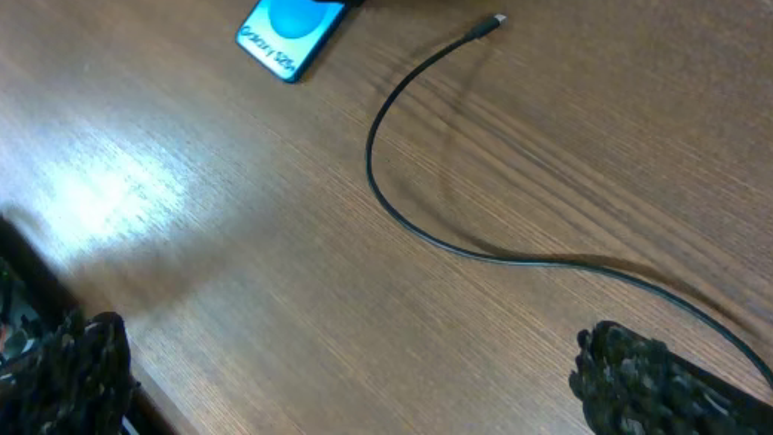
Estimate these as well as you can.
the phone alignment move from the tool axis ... 0.062 metres left, 0.011 metres up
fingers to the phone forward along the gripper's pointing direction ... 0.331 metres
